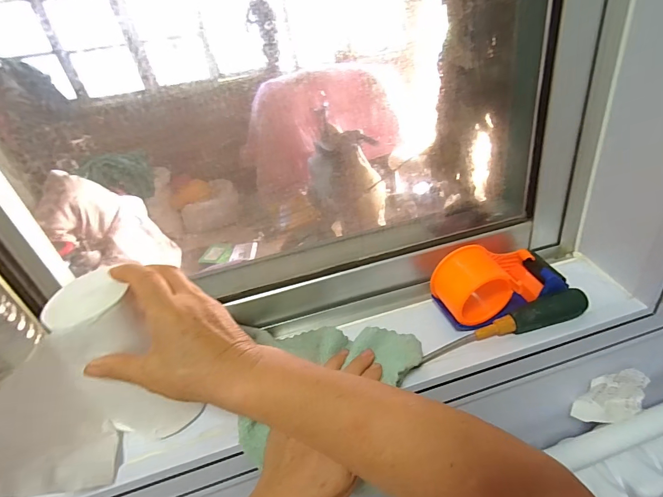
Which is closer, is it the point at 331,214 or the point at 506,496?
the point at 506,496

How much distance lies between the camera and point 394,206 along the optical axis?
7.613 ft

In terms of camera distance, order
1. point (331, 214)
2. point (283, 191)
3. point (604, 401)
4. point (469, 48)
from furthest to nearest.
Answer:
point (283, 191) > point (331, 214) > point (469, 48) > point (604, 401)

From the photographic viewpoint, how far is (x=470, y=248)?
0.41 m

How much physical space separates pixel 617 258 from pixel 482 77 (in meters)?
0.37

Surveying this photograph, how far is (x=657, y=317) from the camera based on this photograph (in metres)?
0.42

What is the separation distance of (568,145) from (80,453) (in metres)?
0.57

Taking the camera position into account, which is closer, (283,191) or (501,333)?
(501,333)

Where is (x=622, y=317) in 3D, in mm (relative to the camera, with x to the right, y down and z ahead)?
(329, 78, 396)

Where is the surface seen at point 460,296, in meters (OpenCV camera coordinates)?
(0.140, 0.052, 0.397)

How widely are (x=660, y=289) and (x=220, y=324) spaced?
452 mm

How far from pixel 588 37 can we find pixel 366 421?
40.6cm

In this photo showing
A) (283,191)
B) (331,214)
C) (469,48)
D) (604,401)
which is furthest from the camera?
(283,191)

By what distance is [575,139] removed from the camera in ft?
1.32

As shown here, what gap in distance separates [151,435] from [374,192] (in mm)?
1809

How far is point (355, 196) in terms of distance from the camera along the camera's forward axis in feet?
7.07

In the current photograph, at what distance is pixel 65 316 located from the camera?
1.040 ft

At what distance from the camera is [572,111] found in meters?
0.39

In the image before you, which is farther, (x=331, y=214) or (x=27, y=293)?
(x=331, y=214)

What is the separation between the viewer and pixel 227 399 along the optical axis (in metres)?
0.28

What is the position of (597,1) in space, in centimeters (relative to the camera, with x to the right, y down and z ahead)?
(25.0, -23.2, 33.2)

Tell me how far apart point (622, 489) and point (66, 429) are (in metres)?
0.62

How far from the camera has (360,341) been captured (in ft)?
1.32
